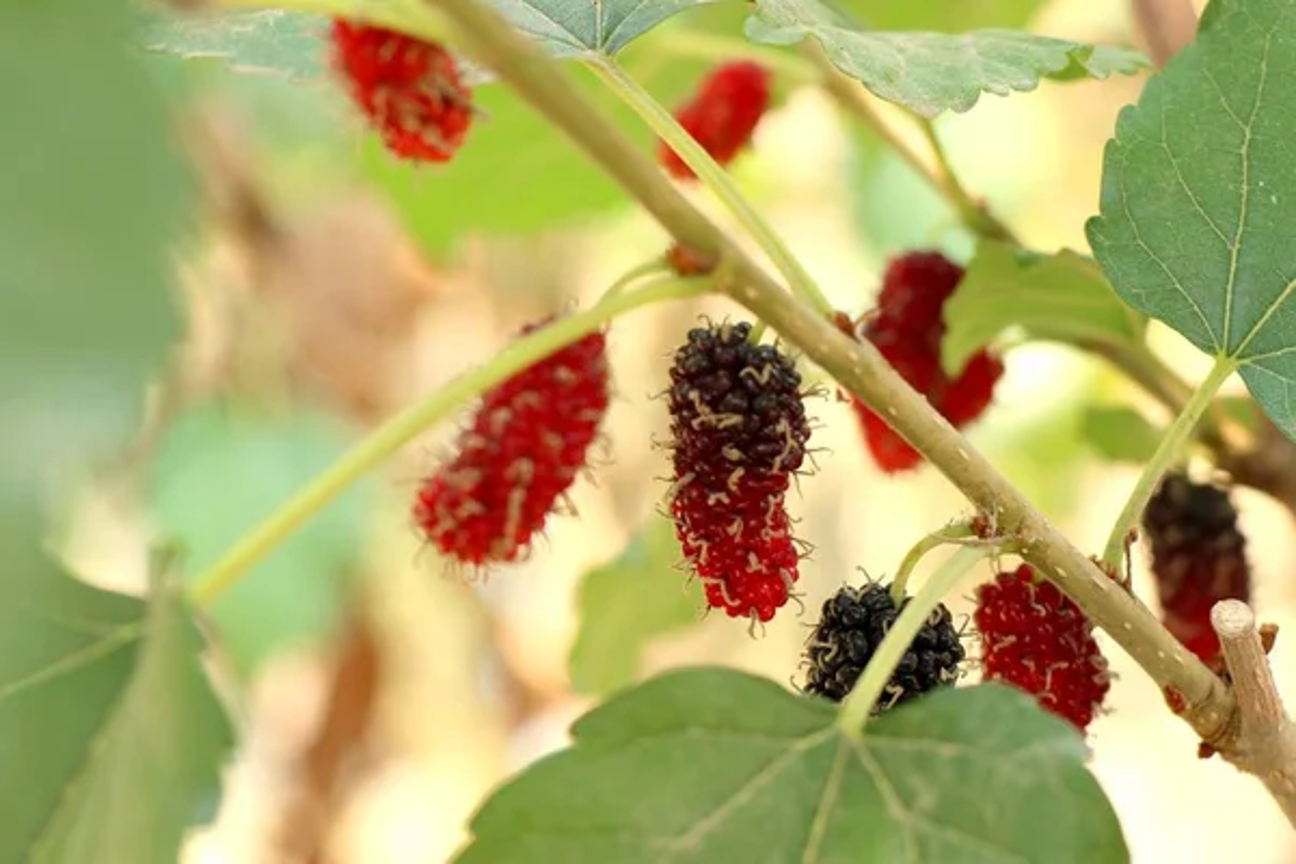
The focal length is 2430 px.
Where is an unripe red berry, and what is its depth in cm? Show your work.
Position in the image: (517, 456)
Opposite edges: (446, 554), (603, 335)
Apparent span = sqrt((603 - 446)**2 + (554 - 335)**2) = 269 px
Actual span ~ 2.5 cm
Depth = focal length * actual span / apparent span = 2430 * 2.5 / 269 = 22.6 cm
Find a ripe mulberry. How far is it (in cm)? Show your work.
Position in the image: (737, 467)
Opposite edges: (726, 325), (746, 616)
Apparent span = sqrt((746 - 726)**2 + (616 - 325)**2) = 292 px
Actual span ~ 2.6 cm
Depth = focal length * actual span / apparent span = 2430 * 2.6 / 292 = 21.6 cm
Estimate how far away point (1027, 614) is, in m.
0.226
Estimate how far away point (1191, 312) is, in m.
0.228
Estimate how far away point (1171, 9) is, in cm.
30.1
